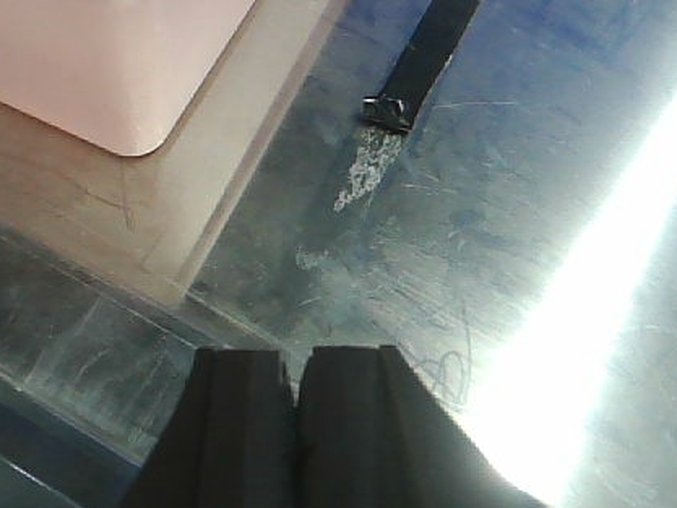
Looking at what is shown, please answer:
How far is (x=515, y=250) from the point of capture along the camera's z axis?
26.3 centimetres

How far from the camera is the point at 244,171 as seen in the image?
261mm

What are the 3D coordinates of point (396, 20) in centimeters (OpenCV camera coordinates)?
(2.2, -8.8, 30.0)

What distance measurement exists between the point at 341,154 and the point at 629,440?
122 mm

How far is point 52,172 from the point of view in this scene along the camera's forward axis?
0.248 meters

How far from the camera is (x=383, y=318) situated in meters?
0.247

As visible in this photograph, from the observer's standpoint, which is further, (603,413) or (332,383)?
(603,413)

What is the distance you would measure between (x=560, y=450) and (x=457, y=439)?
16.0cm

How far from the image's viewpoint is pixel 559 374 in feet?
0.811

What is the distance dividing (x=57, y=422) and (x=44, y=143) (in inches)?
3.52

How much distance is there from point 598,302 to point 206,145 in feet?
0.441

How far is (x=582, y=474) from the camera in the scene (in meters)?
0.235

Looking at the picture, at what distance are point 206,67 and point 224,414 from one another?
0.624 ft

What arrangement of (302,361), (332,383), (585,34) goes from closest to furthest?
1. (332,383)
2. (302,361)
3. (585,34)

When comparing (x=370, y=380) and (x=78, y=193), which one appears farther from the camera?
(x=78, y=193)

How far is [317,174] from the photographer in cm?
26.6

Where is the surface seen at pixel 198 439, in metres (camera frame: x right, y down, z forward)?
(-0.016, 0.021, 0.091)

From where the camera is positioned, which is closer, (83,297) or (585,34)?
(83,297)

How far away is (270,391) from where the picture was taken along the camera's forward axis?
0.327 feet

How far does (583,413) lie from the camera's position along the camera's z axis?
0.243 metres

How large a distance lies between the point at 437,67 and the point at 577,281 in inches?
3.58

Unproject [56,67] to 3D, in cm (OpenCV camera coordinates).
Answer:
(-7.8, -5.2, 21.7)

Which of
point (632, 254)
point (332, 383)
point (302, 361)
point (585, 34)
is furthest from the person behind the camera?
point (585, 34)
